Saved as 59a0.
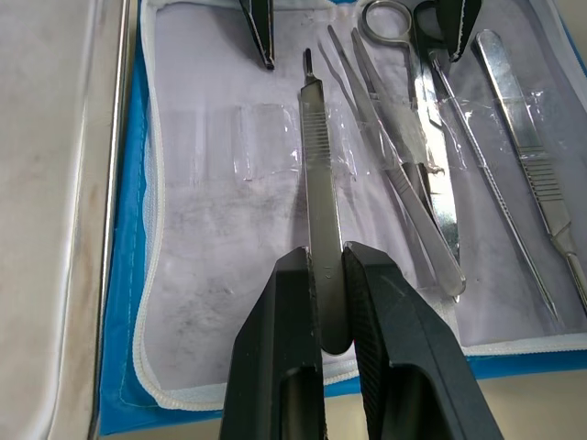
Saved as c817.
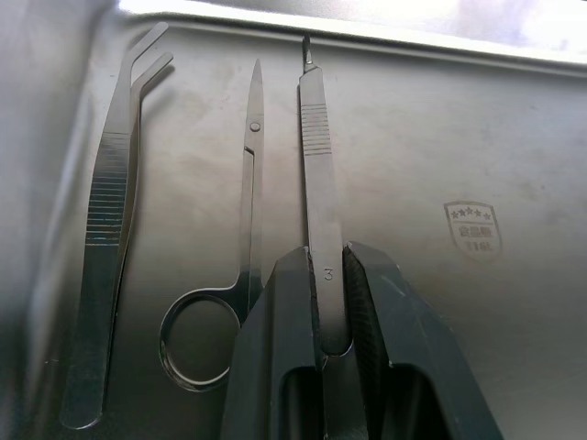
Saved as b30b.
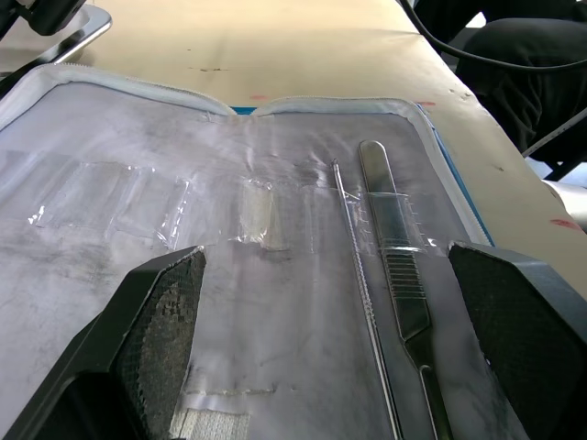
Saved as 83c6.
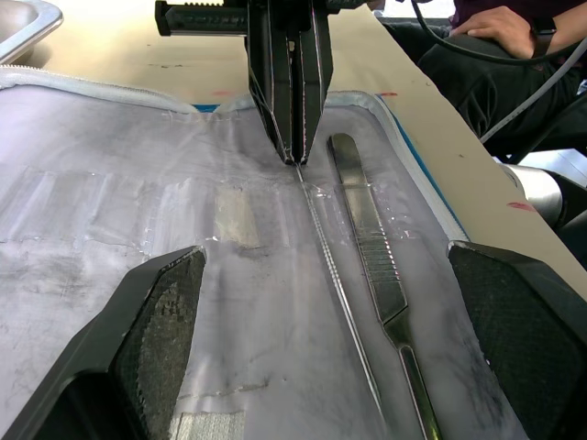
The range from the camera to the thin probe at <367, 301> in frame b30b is 10.0 centimeters.
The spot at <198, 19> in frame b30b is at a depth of 30.2 centimeters.
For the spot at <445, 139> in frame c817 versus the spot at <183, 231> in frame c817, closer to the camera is the spot at <183, 231> in frame c817.
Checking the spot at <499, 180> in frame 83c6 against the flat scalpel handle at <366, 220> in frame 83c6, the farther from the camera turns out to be the spot at <499, 180> in frame 83c6.
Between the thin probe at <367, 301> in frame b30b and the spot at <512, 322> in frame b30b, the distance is 3.7 centimeters.
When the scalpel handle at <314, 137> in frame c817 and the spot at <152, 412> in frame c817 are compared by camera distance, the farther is the scalpel handle at <314, 137> in frame c817.
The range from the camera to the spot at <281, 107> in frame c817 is 12.7 centimeters.
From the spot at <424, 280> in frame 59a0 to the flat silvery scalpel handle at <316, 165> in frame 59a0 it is 5.5 centimeters.
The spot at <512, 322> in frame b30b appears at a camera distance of 7.2 centimeters.
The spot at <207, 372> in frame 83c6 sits 8.5 centimeters from the camera.
